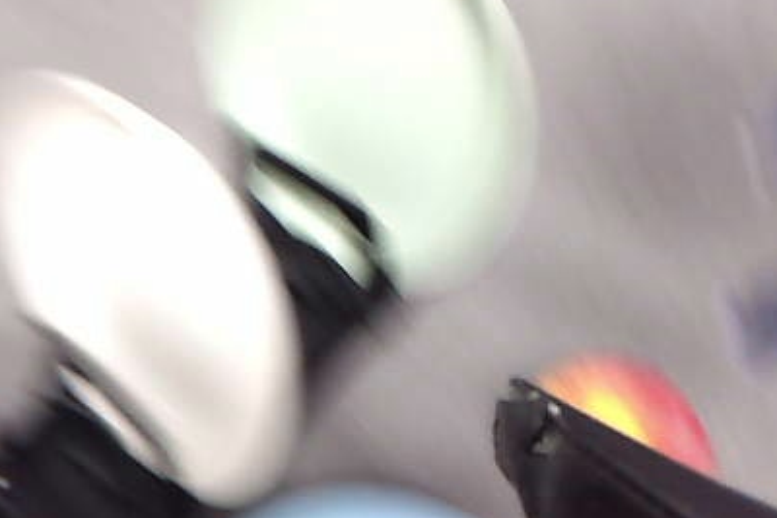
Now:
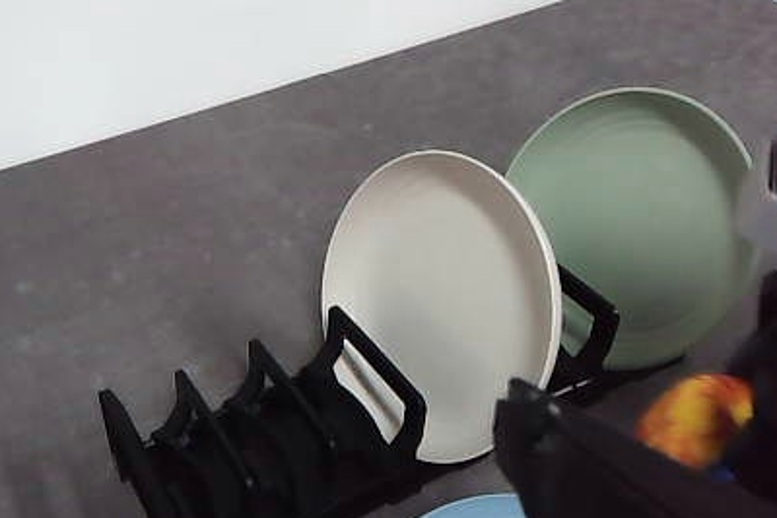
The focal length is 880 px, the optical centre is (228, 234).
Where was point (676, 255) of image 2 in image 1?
[442, 124]
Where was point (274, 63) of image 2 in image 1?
out of view
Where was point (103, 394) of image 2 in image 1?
out of view
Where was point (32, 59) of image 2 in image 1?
out of view
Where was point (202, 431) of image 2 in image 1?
out of view
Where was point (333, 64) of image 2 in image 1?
out of view
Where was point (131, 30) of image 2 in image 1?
out of view
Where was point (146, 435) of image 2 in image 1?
out of view
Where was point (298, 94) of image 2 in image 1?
out of view
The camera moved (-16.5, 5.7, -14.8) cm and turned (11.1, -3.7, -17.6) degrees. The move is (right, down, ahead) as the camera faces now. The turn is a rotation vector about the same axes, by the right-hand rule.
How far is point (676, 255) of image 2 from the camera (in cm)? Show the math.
Match in image 1: (442, 124)
Lens distortion: small
With the camera's turn undone = (442, 124) rotated by (-11.1, 3.7, 17.6) degrees = (501, 372)
Disparity in x = 501 - 676 = -175 px
Pixels from centre = 501 - 228 = 273 px
Depth = (focal length * move right - pixels from centre * move ahead) / disparity = (880 * (-16.5) - 273 * (-14.8)) / (-175) = (-14520 - (-4040.4)) / (-175) = -10479.6 / (-175) = 59.9 cm
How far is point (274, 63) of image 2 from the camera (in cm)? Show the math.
Match in image 1: out of view, so can't triangulate
Estimated depth ≈ 98.2 cm
